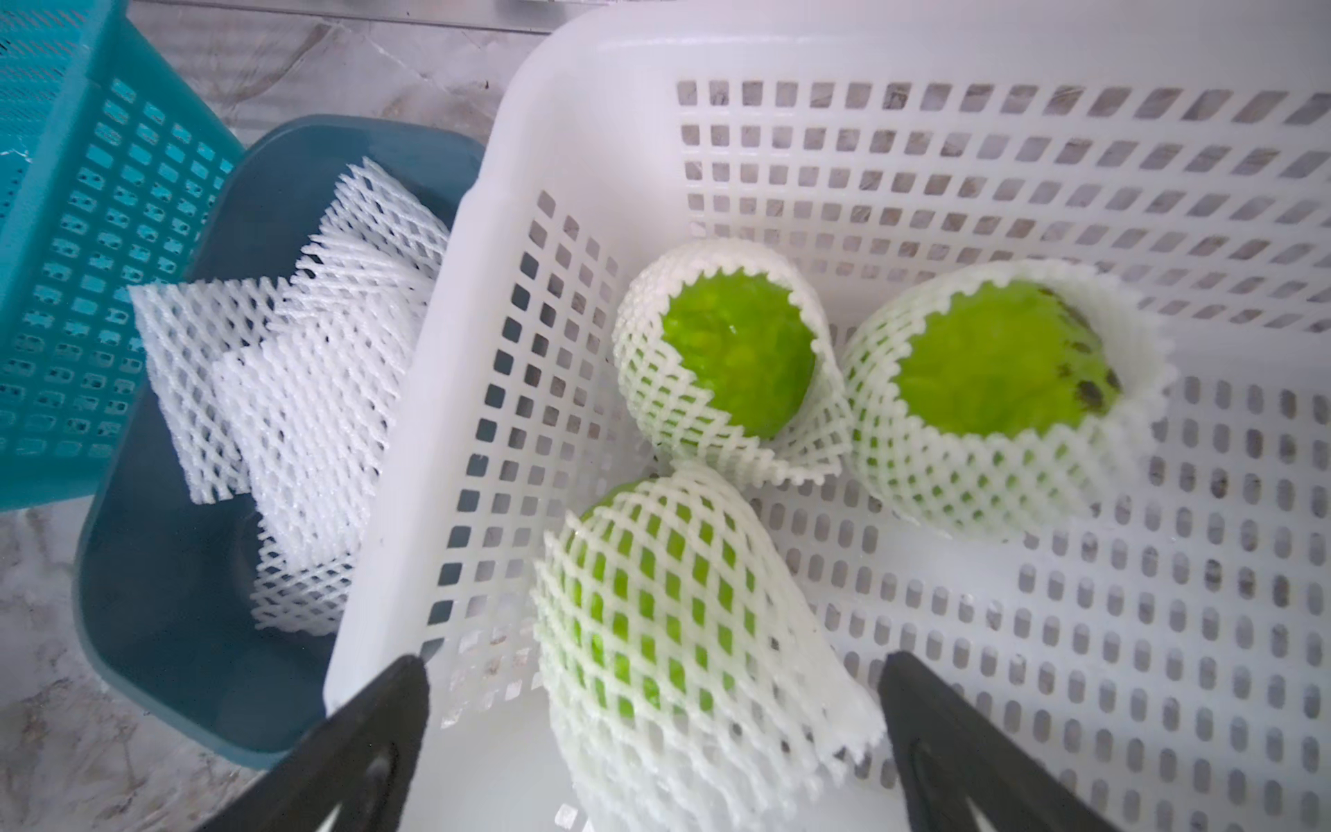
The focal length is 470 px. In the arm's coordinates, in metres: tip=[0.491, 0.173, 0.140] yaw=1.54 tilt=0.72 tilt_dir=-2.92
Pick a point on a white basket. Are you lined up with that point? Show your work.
White basket: pixel (576, 87)
Going straight down, the gripper lands at: (679, 650)
Gap right in the image ≈ -0.030 m
Gap up in the image ≈ 0.152 m
Image right, in the arm's axes = (cos(yaw), sin(yaw)) = (cos(1.54), sin(1.54)) = (0.031, 1.000)
Image up, in the arm's axes = (-sin(yaw), cos(yaw)) = (-1.000, 0.031)
Move = gap right × image right + gap up × image up = -0.030 × (0.031, 1.000) + 0.152 × (-1.000, 0.031) = (-0.153, -0.025) m
New position = tip + move = (0.491, 0.173) + (-0.153, -0.025) = (0.338, 0.148) m
Length of the move = √((-0.153)² + (-0.025)²) = 0.155 m
Lined up (within 0.02 m)? 0.155 ≥ 0.02, so no
